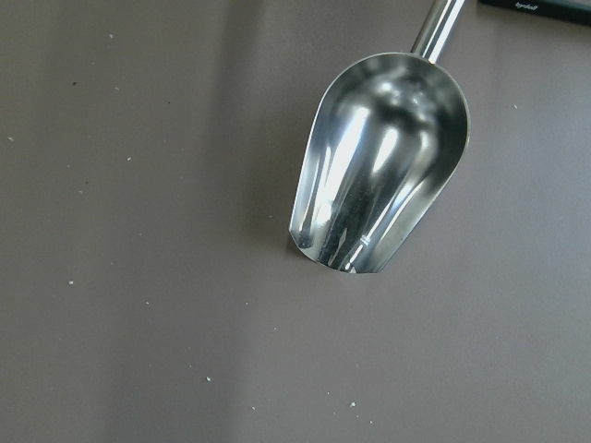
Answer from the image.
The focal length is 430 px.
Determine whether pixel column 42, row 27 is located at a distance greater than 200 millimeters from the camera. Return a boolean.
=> true
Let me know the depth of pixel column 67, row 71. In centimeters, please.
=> 31.0
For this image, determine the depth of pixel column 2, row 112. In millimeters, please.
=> 306
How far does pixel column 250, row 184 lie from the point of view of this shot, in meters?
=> 0.309
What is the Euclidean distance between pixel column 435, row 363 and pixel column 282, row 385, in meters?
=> 0.110
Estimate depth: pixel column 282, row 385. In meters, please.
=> 0.301
